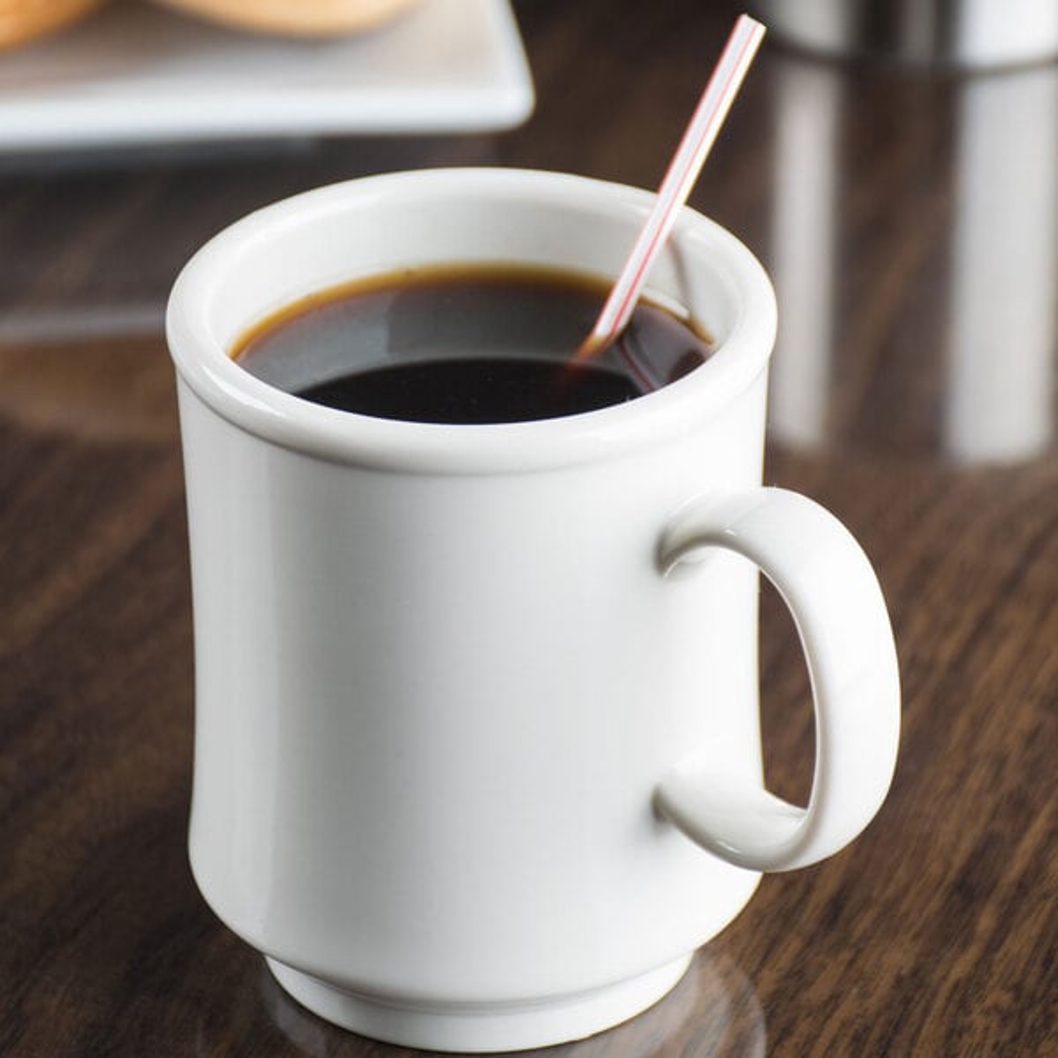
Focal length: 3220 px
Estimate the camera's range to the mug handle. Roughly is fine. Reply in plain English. About 425 millimetres.
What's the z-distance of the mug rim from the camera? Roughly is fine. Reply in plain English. Approximately 418 millimetres.
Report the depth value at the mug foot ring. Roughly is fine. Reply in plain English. Looks like 467 millimetres.
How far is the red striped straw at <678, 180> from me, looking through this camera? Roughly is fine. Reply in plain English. It's about 458 millimetres away.
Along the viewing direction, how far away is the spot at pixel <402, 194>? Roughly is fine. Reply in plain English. That's 479 millimetres.
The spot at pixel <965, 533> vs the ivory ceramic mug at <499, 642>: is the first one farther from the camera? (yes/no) yes
